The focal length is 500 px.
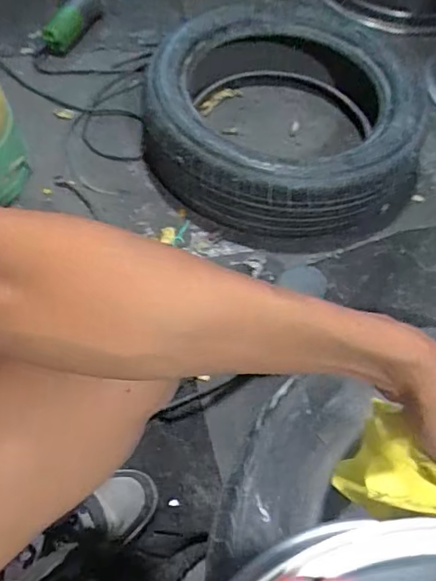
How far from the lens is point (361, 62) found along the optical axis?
0.97m

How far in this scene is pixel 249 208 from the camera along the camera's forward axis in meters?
0.82

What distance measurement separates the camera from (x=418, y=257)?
0.89 meters

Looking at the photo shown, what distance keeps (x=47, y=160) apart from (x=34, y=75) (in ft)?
0.75

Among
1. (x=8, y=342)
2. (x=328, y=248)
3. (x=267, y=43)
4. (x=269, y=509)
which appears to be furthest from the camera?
(x=267, y=43)

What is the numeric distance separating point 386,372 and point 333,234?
605mm

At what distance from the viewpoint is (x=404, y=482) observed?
1.053 feet

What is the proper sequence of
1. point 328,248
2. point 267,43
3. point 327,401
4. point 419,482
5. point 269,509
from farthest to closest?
point 267,43 > point 328,248 > point 327,401 > point 269,509 > point 419,482

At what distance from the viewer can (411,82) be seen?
102.3cm

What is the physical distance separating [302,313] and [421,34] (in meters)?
1.29

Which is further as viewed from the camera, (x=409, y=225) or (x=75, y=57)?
(x=75, y=57)

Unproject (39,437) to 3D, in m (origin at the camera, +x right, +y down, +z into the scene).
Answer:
(-0.106, 0.088, 0.300)

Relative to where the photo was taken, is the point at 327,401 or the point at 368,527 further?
the point at 327,401

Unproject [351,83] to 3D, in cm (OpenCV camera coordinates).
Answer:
(27.6, -42.8, 102.6)

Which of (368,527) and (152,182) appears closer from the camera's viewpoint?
(368,527)

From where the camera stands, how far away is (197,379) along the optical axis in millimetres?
741

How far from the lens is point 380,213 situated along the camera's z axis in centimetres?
94.2

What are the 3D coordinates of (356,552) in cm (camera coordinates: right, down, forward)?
(8.7, 16.5, 31.6)

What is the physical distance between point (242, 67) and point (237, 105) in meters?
0.08

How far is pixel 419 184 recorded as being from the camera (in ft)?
3.21

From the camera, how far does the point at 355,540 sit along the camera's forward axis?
0.32 meters

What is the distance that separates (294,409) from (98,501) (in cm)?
26.6

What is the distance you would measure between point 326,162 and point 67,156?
557 millimetres
